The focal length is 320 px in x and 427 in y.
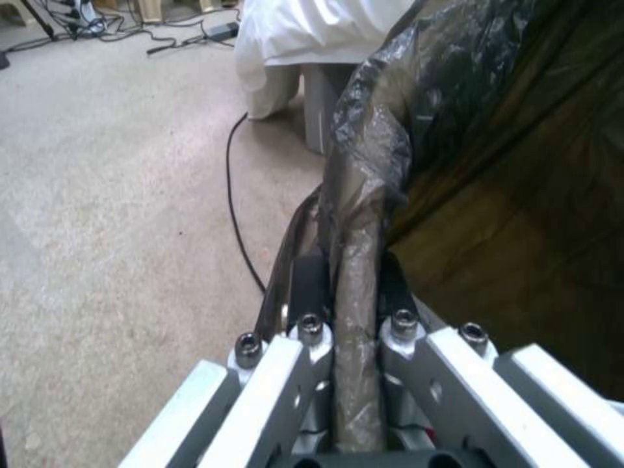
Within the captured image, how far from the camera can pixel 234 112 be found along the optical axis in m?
0.92

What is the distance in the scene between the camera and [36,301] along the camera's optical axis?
1.655 feet

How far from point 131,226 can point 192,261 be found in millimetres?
160

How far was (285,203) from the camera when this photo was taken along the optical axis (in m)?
0.66

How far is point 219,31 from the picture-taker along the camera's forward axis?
1.36 m

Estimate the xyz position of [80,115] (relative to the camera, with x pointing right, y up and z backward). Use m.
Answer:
(-0.671, 0.263, -0.913)

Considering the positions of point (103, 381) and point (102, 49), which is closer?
point (103, 381)

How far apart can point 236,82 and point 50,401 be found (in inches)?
33.64

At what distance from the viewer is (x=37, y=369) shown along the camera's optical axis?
432 millimetres

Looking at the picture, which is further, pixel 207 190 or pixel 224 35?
pixel 224 35

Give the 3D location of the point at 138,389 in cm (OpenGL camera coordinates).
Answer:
(-23.0, -15.2, -41.9)

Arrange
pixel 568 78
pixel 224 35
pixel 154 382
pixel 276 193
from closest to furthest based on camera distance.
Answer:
1. pixel 568 78
2. pixel 154 382
3. pixel 276 193
4. pixel 224 35

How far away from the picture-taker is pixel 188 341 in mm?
463

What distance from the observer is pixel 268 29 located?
594 millimetres

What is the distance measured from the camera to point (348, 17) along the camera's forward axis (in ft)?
1.75

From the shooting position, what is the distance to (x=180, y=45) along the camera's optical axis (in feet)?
4.25

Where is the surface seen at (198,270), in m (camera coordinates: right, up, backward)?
(-0.195, -0.044, -0.547)

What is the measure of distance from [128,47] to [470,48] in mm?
1514

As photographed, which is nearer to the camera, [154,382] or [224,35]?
[154,382]

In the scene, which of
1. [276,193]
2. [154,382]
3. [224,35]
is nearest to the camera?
[154,382]

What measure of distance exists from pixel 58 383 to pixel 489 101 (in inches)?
21.22

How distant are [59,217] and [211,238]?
0.32 meters

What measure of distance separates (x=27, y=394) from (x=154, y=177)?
1.307ft
